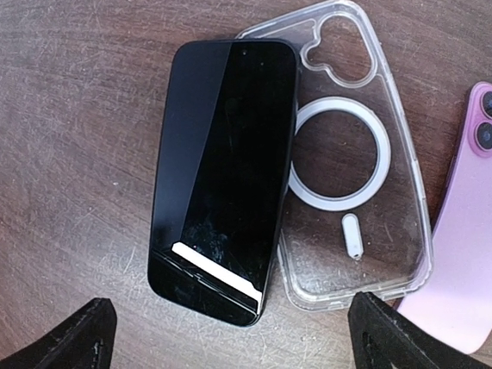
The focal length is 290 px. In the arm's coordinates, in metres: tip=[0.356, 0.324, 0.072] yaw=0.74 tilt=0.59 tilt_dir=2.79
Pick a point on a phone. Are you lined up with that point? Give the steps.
Phone: at (228, 121)
Going straight down, the gripper lands at: (257, 281)
Gap right in the picture ≈ -0.011 m
Gap up in the picture ≈ 0.077 m
Picture right, in the arm's axes = (cos(yaw), sin(yaw)) = (cos(0.74), sin(0.74)) = (0.738, 0.674)
Picture up, in the arm's axes = (-sin(yaw), cos(yaw)) = (-0.674, 0.738)
Move = gap right × picture right + gap up × picture up = -0.011 × (0.738, 0.674) + 0.077 × (-0.674, 0.738) = (-0.060, 0.049) m
Target = tip + move = (0.356, 0.324) + (-0.060, 0.049) = (0.296, 0.373) m
Length of the move = √((-0.060)² + 0.049²) = 0.077 m
Lined up (within 0.02 m)? 0.077 ≥ 0.02, so no
